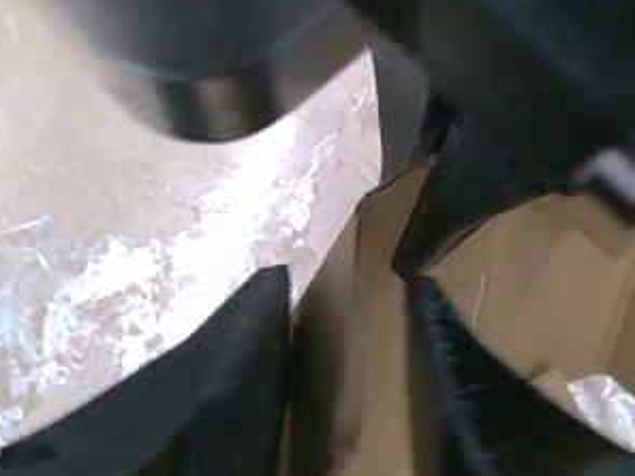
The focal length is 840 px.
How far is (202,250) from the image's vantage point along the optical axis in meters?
0.329

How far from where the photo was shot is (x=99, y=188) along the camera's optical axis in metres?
0.334

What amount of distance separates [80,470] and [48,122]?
11.49 inches

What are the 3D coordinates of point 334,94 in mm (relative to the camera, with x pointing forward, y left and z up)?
(356, -8, 62)

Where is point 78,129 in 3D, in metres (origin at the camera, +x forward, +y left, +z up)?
(0.341, 0.096, 0.044)

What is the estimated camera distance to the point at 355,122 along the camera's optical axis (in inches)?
13.81

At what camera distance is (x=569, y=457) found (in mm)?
72

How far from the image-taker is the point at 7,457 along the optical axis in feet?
0.252

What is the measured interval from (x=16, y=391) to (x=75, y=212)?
0.225 feet

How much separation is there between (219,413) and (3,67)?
0.297 m

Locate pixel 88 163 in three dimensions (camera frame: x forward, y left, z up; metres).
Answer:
(0.337, 0.090, 0.030)

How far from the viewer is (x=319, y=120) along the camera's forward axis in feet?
1.151

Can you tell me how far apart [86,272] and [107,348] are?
0.031m

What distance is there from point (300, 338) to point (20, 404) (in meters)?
0.188

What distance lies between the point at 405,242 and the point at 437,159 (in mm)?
30

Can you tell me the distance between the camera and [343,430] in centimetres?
13.6

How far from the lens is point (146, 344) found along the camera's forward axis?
12.50 inches

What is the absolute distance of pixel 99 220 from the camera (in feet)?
1.083
